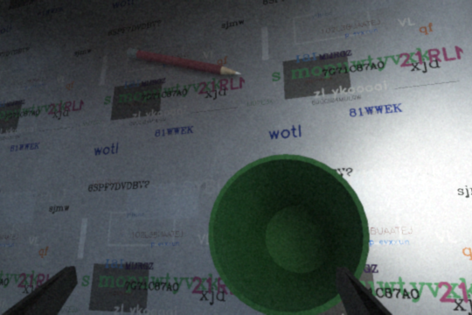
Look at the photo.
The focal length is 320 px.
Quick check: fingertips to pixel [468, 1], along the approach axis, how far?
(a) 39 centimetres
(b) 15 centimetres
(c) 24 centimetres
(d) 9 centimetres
c

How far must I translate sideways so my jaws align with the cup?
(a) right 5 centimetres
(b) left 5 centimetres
a

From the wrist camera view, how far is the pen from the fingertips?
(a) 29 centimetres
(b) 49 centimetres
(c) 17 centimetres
a

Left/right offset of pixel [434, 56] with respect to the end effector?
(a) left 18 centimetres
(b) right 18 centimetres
b

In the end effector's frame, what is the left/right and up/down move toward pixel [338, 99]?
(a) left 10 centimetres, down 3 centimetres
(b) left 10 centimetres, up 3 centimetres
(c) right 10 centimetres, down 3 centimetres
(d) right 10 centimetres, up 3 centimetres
d

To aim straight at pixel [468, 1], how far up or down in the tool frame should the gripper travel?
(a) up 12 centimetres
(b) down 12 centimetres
a

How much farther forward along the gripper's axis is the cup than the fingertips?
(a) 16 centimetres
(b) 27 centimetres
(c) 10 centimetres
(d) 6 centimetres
a

